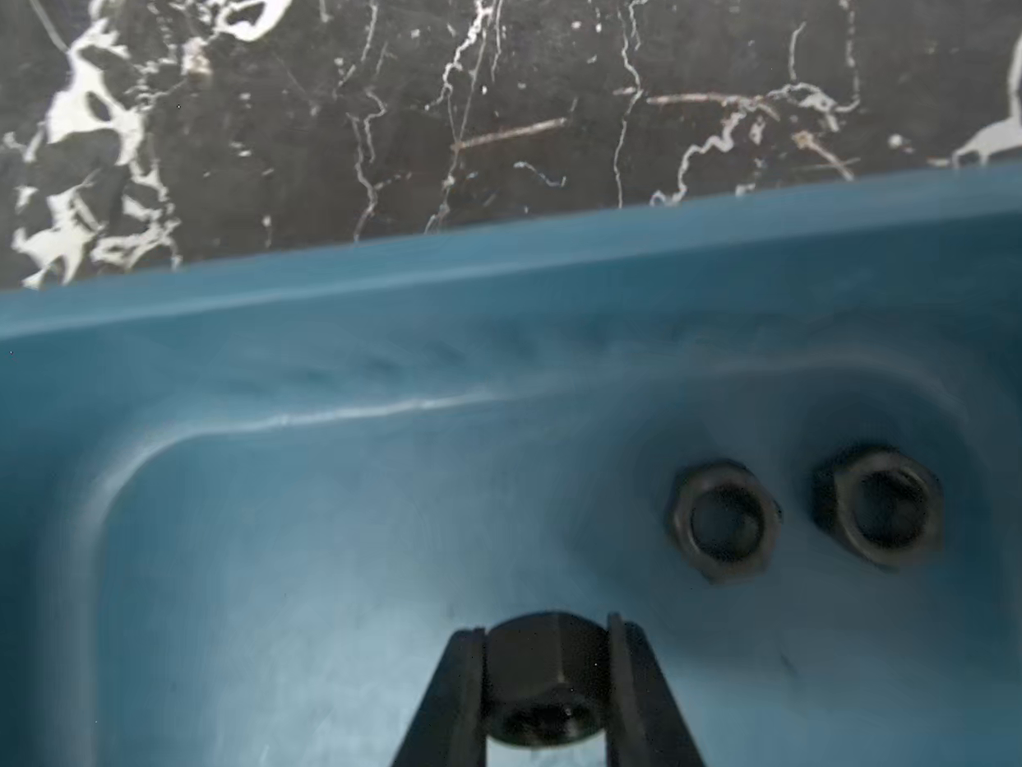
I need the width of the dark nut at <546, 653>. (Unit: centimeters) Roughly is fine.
2
